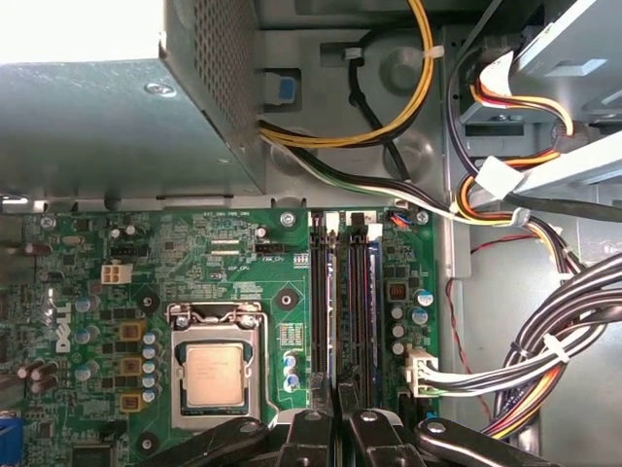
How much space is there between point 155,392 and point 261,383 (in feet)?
0.182

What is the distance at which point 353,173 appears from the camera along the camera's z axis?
0.708ft

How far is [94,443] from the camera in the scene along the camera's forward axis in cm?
20.2

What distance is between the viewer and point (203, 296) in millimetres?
207

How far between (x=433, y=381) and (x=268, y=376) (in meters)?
0.083

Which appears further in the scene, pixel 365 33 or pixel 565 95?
pixel 365 33

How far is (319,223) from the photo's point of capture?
200 millimetres

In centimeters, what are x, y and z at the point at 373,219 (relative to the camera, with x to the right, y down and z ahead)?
(3.4, -1.0, 20.8)

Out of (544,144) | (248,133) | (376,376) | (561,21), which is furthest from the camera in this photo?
(544,144)

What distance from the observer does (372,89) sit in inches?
8.80

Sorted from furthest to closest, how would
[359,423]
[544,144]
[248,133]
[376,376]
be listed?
[544,144], [376,376], [248,133], [359,423]

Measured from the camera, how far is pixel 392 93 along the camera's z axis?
22.3cm

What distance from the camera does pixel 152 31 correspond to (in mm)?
69

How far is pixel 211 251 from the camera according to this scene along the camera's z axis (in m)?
0.209

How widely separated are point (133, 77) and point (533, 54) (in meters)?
0.142

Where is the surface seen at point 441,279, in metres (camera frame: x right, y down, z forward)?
(0.074, 0.023, 0.215)

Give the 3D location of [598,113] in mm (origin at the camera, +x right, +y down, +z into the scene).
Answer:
(153, -66, 202)

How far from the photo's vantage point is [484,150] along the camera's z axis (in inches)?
8.51

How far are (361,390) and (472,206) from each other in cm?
10.6

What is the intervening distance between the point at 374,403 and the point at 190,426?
0.096 metres

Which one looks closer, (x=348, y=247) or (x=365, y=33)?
(x=348, y=247)

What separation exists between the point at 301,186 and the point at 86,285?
0.130 metres

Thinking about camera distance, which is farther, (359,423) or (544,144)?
(544,144)
